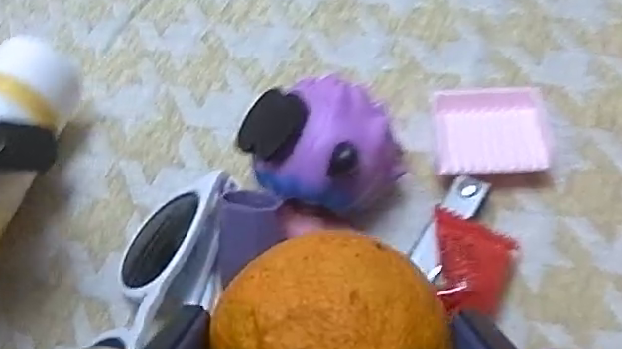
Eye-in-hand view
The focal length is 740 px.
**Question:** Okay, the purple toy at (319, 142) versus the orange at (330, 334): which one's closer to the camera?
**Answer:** The orange

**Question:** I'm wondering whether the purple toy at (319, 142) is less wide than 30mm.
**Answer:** No

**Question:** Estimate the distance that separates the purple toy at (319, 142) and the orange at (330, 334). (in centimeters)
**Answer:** 12.0cm

